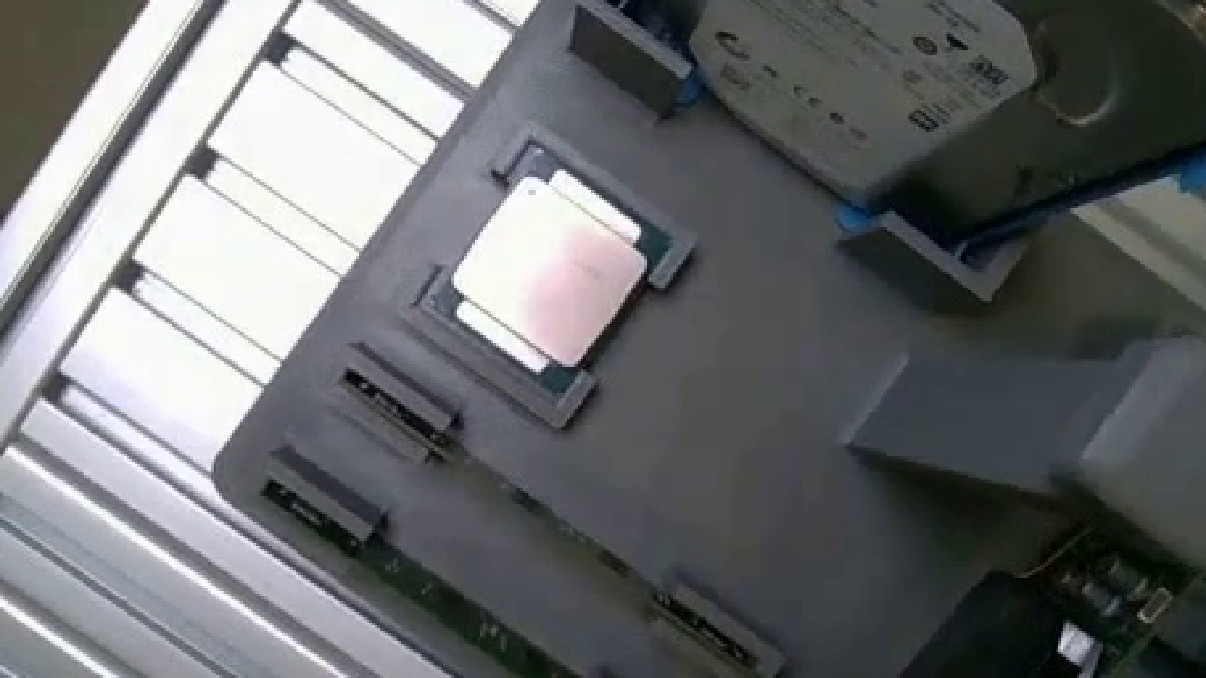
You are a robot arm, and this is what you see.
object width the square processor	4.3 centimetres
the square processor depth	28.1 centimetres
